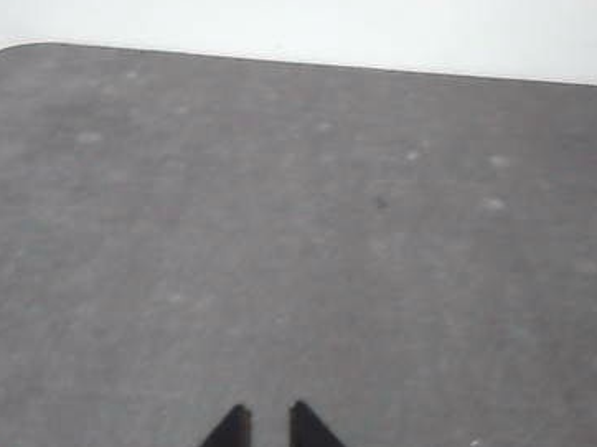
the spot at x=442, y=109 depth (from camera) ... 25.5 in
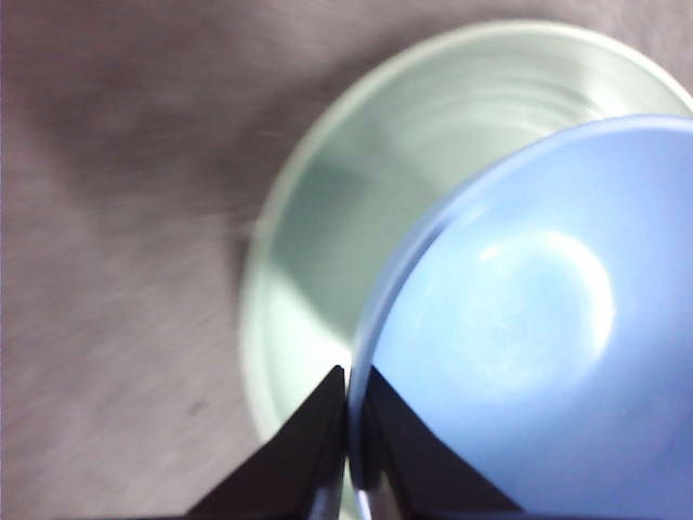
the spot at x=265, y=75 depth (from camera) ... 7.0 in
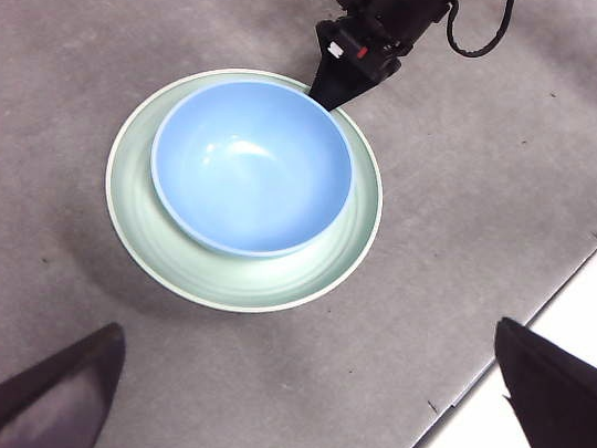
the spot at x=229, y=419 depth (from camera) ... 12.5 in
